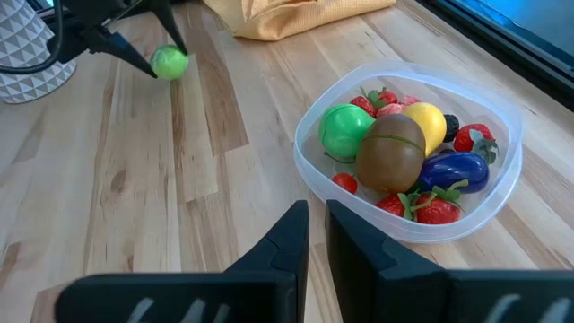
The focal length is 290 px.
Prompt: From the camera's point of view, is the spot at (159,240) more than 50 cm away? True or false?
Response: False.

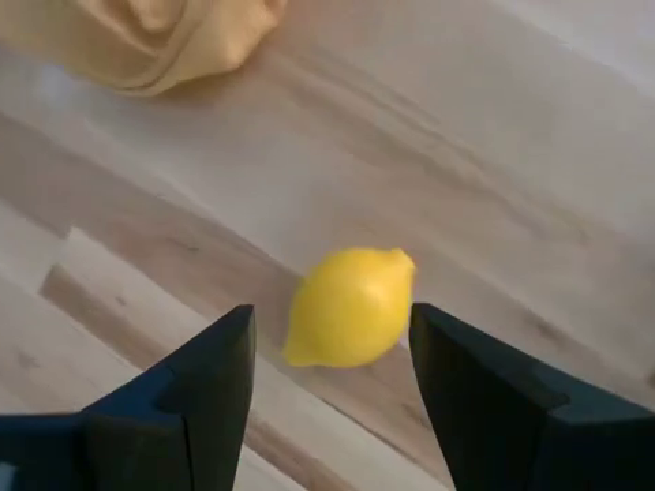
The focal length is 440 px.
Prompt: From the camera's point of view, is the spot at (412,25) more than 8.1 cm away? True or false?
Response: True.

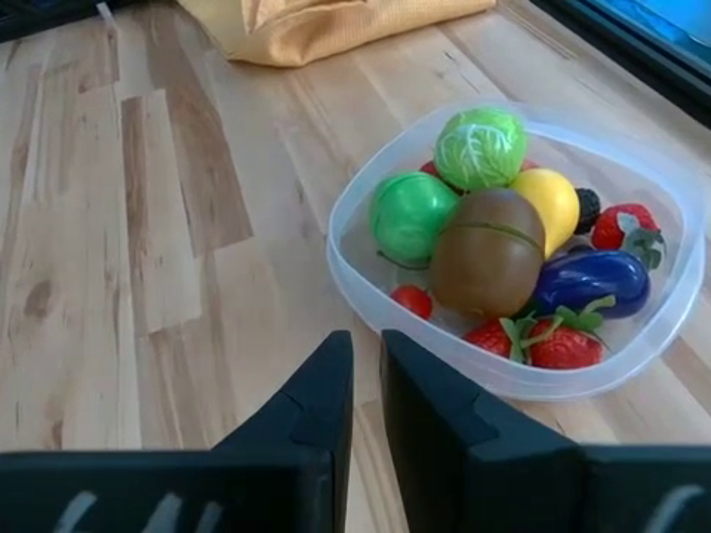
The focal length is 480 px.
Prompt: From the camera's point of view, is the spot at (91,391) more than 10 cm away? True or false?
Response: True.

